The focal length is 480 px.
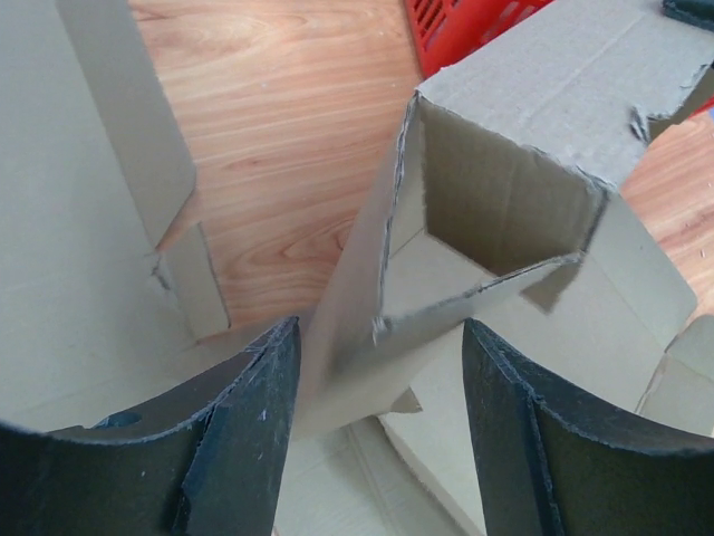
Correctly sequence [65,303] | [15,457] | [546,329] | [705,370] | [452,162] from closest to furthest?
[15,457] < [452,162] < [65,303] < [546,329] < [705,370]

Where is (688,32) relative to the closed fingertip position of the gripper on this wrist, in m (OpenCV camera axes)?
(0.107, -0.100, 0.009)

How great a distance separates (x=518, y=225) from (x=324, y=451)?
206mm

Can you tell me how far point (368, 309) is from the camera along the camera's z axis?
0.430 ft

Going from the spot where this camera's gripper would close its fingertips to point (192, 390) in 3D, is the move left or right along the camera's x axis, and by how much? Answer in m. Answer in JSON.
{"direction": "left", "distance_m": 0.038}

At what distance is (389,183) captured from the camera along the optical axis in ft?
0.44

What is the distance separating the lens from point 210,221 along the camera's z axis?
1.018 feet

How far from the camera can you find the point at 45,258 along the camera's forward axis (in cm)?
26.7

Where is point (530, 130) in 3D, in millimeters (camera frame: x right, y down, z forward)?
(45, -36, 122)

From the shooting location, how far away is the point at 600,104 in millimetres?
130

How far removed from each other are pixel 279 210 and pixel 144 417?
0.26 m

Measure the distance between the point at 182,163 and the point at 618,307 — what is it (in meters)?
0.38

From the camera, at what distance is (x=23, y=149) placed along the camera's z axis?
28.1cm

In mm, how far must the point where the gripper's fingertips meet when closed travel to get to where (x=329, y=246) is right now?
193

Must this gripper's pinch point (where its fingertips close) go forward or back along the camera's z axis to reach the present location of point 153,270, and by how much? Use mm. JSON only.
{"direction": "forward", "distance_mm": 137}

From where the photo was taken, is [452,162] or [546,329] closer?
[452,162]

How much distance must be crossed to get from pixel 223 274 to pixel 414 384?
0.14 m

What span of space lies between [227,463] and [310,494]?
21.9 cm

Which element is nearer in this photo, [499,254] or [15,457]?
[15,457]

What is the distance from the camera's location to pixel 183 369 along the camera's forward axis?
0.902 feet

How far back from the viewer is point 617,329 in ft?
1.35

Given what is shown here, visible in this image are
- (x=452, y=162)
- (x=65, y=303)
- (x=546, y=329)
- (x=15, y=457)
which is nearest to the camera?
(x=15, y=457)

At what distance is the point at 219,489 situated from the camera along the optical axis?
79mm

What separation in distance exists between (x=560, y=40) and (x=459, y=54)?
25.4 cm

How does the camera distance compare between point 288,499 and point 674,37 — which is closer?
point 674,37

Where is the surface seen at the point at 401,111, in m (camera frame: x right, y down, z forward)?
(0.037, -0.131, 0.402)

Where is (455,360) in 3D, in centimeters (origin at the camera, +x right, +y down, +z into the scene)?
(7.0, 6.4, 33.4)
